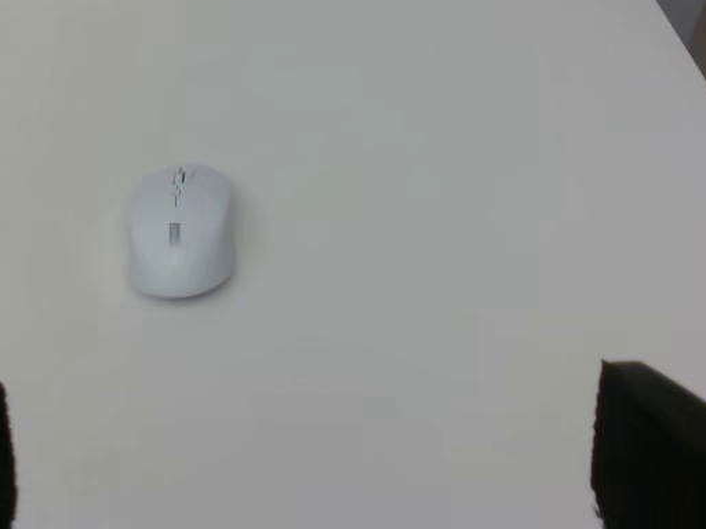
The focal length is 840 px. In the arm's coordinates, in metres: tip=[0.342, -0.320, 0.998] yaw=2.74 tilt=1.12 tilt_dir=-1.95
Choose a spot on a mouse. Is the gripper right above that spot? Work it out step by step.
Mouse: pixel (179, 232)
Spot straight below the gripper: below the picture
Offset right in the picture ≈ -0.059 m
Offset up in the picture ≈ 0.239 m
Picture right, in the arm's axes = (cos(yaw), sin(yaw)) = (cos(2.74), sin(2.74)) = (-0.920, 0.391)
Picture up, in the arm's axes = (-sin(yaw), cos(yaw)) = (-0.391, -0.920)
Move = offset right · picture right + offset up · picture up = -0.059 · (-0.920, 0.391) + 0.239 · (-0.391, -0.920) = (-0.039, -0.243) m
Target = tip + move = (0.342, -0.320) + (-0.039, -0.243) = (0.303, -0.563) m
Length of the move = √((-0.039)² + (-0.243)²) = 0.246 m
Lined up (within 0.02 m)? 0.246 ≥ 0.02, so no
